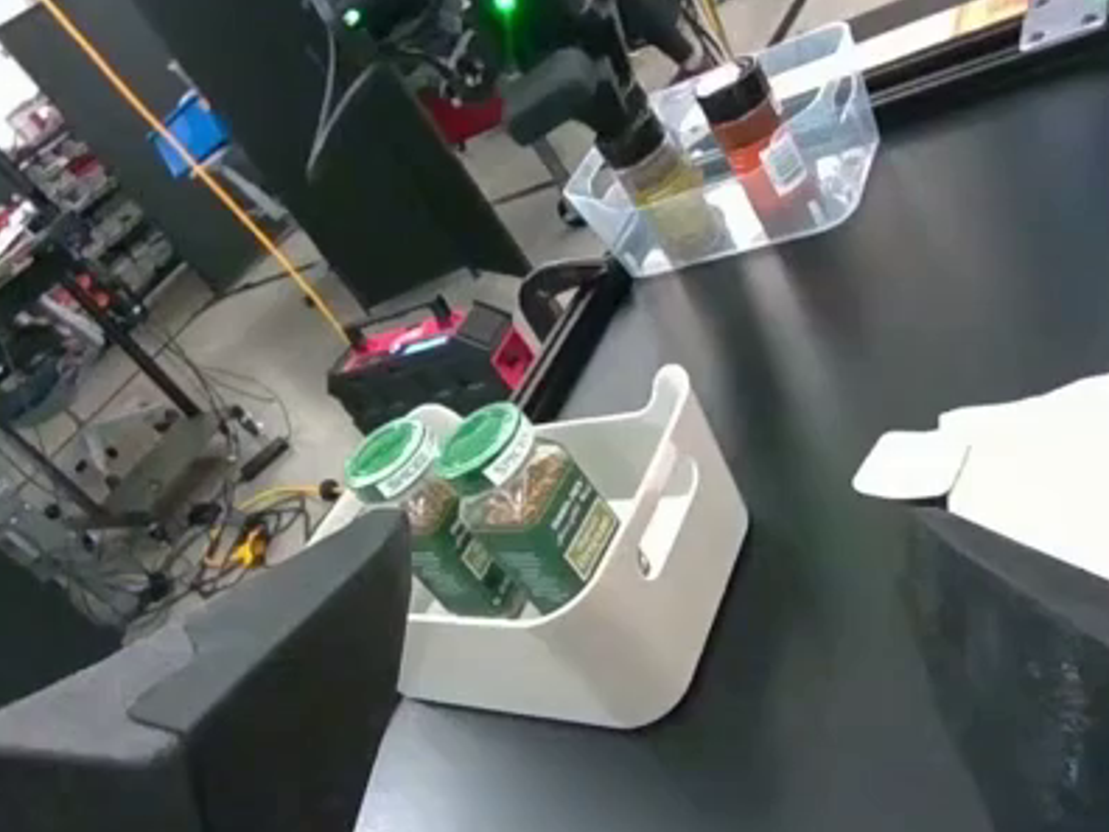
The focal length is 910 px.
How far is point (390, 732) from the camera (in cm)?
44.1
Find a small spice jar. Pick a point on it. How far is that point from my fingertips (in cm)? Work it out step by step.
Where the fingertips would meet: at (660, 545), depth ≈ 11.0 cm
Small spice jar: at (732, 93), depth ≈ 55.7 cm
Ahead = object depth - fingertip depth = 55.7 - 11.0 = 44.7 cm
Right of the fingertips ≈ 8.6 cm
Down from the fingertips ≈ -19.9 cm
Total distance = sqrt(ahead^2 + right^2 + down^2) = sqrt(44.7^2 + 8.6^2 + (-19.9)^2) = 49.7 cm
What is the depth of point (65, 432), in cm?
372.7
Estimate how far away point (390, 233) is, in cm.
324.3
